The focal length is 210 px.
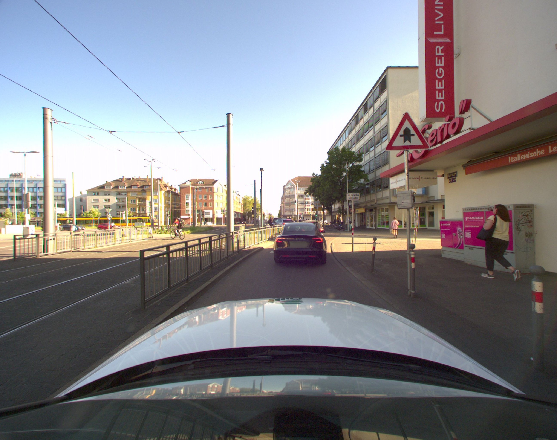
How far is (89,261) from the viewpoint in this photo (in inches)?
307

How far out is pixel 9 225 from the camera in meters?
35.5

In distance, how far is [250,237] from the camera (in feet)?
34.6

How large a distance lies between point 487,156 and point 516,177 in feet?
2.73

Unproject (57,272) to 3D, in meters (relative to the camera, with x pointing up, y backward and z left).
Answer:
(-1.53, -6.05, 6.51)

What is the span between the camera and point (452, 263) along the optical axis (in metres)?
6.53

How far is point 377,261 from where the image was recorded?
7.18 metres

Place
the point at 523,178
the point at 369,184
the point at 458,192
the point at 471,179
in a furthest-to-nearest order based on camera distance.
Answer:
the point at 369,184, the point at 458,192, the point at 471,179, the point at 523,178

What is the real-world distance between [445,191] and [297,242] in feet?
19.9

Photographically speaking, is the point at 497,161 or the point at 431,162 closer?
the point at 497,161

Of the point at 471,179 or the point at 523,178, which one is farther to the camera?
the point at 471,179

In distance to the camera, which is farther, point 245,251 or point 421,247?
point 421,247

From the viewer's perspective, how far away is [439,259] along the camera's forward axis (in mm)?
7159

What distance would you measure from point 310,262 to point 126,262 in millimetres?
6556

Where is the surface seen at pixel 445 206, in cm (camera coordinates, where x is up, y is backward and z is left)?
(47, -789, -619)

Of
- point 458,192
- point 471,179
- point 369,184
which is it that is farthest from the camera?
point 369,184

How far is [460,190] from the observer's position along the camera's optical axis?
7.26m

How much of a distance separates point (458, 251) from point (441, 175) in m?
3.04

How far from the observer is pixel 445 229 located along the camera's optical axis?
7.47m

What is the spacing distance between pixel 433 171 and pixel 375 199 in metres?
22.6

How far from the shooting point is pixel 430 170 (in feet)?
26.7

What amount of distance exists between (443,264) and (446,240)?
5.11 feet

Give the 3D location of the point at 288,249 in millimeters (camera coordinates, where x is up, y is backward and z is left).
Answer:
(-972, -6692, -212)
